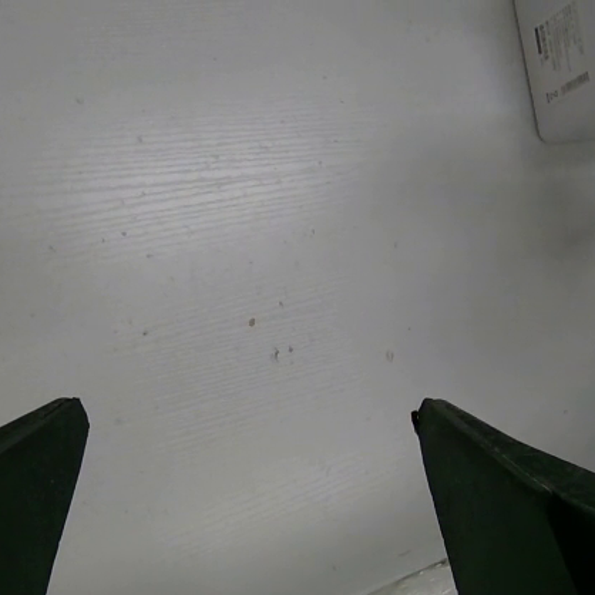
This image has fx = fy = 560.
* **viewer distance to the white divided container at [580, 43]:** 420 mm
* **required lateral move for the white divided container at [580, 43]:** right
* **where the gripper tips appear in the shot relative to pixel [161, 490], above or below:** above
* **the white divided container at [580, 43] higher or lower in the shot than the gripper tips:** higher
